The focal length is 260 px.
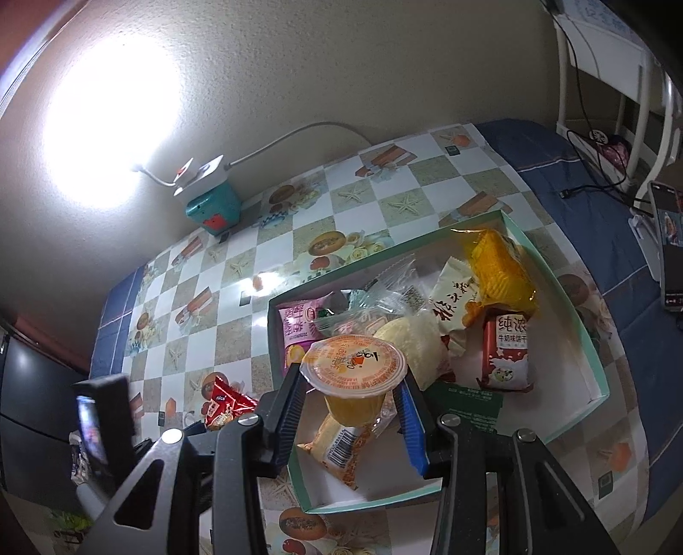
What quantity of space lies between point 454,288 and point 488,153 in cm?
27.5

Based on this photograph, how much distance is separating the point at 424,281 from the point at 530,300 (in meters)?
0.117

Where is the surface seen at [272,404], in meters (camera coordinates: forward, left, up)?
(0.088, 0.027, -0.038)

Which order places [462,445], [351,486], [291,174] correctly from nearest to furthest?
[462,445], [351,486], [291,174]

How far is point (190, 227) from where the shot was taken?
504 mm

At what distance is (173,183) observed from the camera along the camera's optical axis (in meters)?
0.353

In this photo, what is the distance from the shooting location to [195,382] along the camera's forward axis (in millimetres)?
316

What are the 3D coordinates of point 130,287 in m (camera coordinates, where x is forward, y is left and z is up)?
(0.534, 0.586, 0.035)

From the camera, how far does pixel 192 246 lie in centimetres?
48.5

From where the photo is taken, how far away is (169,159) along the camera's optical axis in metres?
0.358

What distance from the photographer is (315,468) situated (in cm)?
21.8

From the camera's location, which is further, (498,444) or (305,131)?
(305,131)

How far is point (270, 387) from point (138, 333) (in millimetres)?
382

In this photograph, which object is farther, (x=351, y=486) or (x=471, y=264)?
(x=471, y=264)

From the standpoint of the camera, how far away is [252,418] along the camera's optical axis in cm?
7.7

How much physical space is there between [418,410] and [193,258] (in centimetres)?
51.9

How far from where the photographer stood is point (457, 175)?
32.9cm
